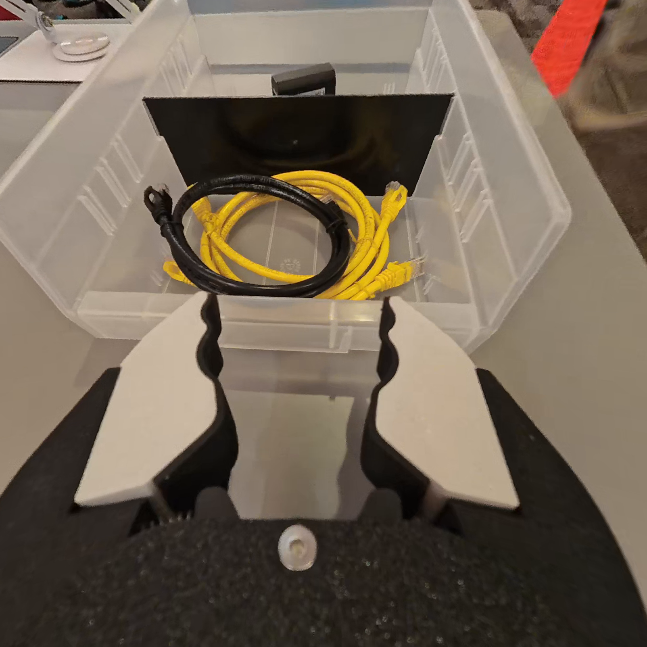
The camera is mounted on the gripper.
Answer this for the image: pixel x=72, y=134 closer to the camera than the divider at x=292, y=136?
Yes
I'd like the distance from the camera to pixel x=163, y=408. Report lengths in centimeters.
7.4 cm
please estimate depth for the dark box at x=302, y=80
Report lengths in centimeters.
26.3 cm
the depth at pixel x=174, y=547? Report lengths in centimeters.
4.7 cm
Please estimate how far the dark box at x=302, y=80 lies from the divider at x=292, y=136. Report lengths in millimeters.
80 mm
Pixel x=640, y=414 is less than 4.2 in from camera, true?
No
